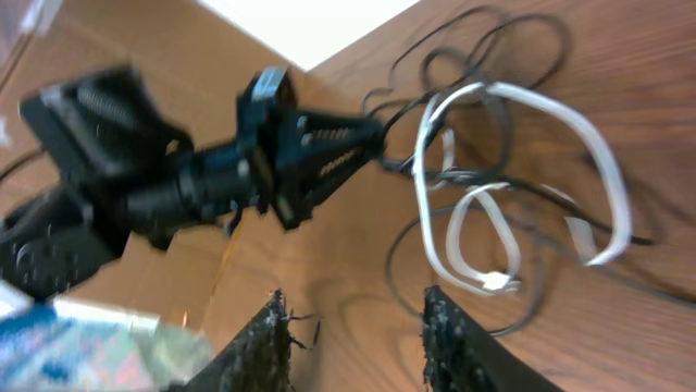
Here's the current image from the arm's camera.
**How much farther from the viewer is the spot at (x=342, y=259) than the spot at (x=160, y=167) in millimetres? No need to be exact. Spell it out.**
Two hundred eighty millimetres

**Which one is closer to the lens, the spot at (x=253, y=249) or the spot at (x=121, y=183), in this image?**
The spot at (x=121, y=183)

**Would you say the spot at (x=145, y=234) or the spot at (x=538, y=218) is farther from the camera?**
The spot at (x=538, y=218)

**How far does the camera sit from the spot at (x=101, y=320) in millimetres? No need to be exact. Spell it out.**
Eight hundred forty-four millimetres

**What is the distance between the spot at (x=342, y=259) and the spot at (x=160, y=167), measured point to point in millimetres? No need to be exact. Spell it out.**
Three hundred twenty-nine millimetres

